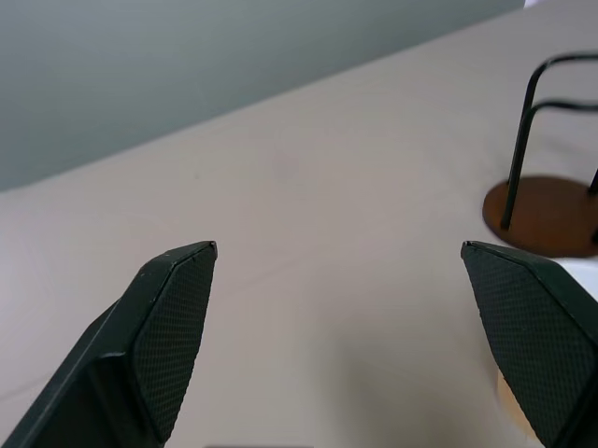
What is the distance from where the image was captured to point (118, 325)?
0.062 m

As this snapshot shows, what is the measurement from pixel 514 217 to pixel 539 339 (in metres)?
0.290

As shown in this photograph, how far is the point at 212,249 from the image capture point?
9.9cm

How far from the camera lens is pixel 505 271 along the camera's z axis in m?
0.084

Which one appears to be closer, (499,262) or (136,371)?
(136,371)

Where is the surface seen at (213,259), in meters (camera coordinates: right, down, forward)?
(-0.023, 0.009, 0.100)

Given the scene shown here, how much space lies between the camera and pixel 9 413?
0.300 m

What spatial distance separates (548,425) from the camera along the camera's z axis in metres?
0.068

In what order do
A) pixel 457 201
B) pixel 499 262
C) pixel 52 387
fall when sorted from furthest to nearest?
pixel 457 201 > pixel 499 262 > pixel 52 387

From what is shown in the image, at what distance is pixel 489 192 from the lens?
0.349 metres

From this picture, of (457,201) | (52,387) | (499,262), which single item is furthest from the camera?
(457,201)

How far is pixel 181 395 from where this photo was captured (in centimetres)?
7.5

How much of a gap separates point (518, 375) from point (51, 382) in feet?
0.287

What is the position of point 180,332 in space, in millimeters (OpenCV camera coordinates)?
(-24, 22, 74)

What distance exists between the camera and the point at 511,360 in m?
0.080

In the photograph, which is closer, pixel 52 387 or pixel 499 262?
pixel 52 387

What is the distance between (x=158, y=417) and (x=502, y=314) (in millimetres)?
76

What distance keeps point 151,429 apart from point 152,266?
0.031 meters

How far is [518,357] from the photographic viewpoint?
0.253 feet

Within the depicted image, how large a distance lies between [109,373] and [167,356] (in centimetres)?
1.3

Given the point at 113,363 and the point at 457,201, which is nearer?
the point at 113,363

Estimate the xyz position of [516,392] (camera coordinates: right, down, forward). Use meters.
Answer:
(0.047, 0.036, 0.078)
